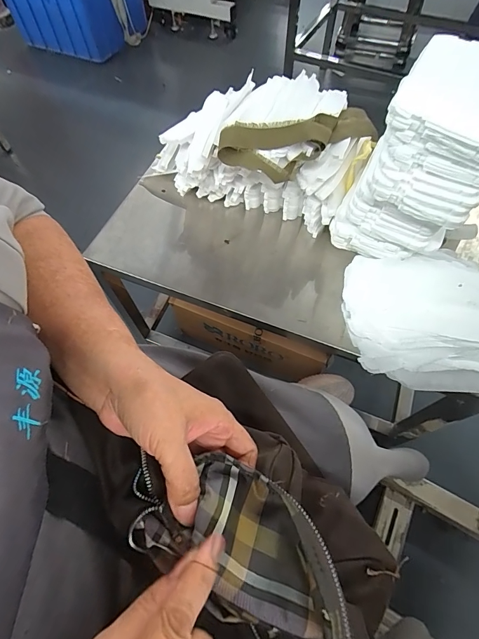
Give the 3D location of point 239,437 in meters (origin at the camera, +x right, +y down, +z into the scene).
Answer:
(0.000, 0.090, 0.282)

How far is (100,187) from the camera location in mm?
1568

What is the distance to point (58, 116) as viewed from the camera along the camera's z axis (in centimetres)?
156.5

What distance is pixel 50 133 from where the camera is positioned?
5.035 feet

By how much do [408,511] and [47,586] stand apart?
82.4 centimetres

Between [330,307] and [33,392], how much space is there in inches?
18.45

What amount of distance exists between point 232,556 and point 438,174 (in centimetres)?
44.6

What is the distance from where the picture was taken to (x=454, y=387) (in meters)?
0.51

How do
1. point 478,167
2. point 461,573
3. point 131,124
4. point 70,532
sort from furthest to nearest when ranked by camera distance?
point 131,124 → point 461,573 → point 478,167 → point 70,532

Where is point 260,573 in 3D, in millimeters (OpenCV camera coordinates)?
(13, 161, 238)

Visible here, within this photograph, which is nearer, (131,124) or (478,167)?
(478,167)

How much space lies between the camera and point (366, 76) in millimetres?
1618

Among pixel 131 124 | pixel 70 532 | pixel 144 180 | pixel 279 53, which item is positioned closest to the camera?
pixel 70 532

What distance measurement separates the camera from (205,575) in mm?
200

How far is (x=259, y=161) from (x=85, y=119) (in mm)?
1466

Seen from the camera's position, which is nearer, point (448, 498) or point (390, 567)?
point (390, 567)

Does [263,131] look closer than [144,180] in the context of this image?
Yes

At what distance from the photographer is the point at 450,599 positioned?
2.601 feet

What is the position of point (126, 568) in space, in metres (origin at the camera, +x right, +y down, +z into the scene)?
(-0.080, 0.174, 0.261)

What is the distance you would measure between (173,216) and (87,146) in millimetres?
1193

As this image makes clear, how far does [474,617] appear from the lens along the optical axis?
0.77m

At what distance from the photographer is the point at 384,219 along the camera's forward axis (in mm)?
515

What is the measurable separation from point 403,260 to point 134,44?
1965mm
